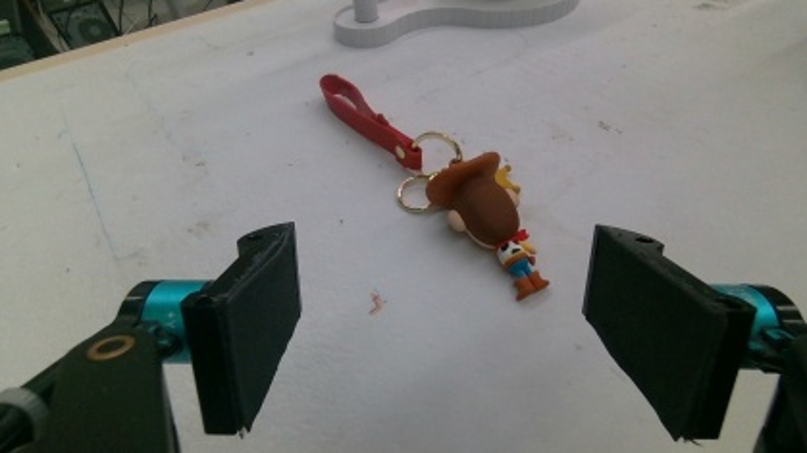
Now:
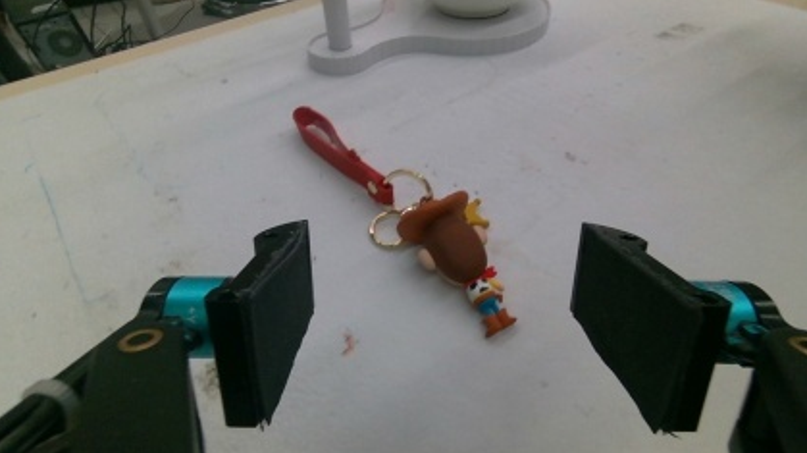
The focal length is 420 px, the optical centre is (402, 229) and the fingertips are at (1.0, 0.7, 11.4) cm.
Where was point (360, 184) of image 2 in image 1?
[387, 150]
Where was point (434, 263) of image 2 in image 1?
[464, 224]
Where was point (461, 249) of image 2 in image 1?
[492, 212]
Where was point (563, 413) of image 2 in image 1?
[598, 376]
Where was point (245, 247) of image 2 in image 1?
[274, 210]
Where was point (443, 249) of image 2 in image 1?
[474, 211]
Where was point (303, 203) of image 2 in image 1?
[330, 168]
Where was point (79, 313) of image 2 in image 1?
[111, 269]
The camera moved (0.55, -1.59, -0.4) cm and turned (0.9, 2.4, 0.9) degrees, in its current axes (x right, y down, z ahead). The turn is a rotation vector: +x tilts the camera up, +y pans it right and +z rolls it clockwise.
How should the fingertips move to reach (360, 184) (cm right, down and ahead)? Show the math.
In image 1: (387, 150)
Lens distortion: small
Without the rotation = (387, 150) rotated by (-0.9, -2.4, -0.9) degrees = (368, 157)
Parallax in y = 157 - 184 = -27 px
Pixels from centre = 157 - 229 = -72 px
Depth = (focal length × move down - pixels from centre × move ahead) / parallax = (420 × (-1.59) - (-72) × (-0.4)) / (-27) = (-667.8 - 28.8) / (-27) = -696.6 / (-27) = 25.8 cm
Right of the camera = (x - centre x) × depth / focal length = (360 - 402) × 25.8 / 420 = -2.6 cm
Down from the camera = (y - centre y) × depth / focal length = (184 - 229) × 25.8 / 420 = -2.8 cm
Offset = (right, down, depth) - fingertips = (-2.6, -2.8, 25.8) - (1.0, 0.7, 11.4) = (-3.6, -3.5, 14.4) cm
If I closed now, would that point be between the fingertips? no
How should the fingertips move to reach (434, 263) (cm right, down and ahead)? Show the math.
In image 1: (464, 224)
Lens distortion: small
Without the rotation = (464, 224) rotated by (-0.9, -2.4, -0.9) degrees = (446, 230)
Parallax in y = 230 - 263 = -33 px
Pixels from centre = 230 - 229 = 1 px
Depth = (focal length × move down - pixels from centre × move ahead) / parallax = (420 × (-1.59) - 1 × (-0.4)) / (-33) = (-667.8 - (-0.4)) / (-33) = -667.4 / (-33) = 20.2 cm
Right of the camera = (x - centre x) × depth / focal length = (434 - 402) × 20.2 / 420 = 1.5 cm
Down from the camera = (y - centre y) × depth / focal length = (263 - 229) × 20.2 / 420 = 1.6 cm
Offset = (right, down, depth) - fingertips = (1.5, 1.6, 20.2) - (1.0, 0.7, 11.4) = (0.5, 0.9, 8.8) cm
If I closed now, would that point be between the fingertips? no
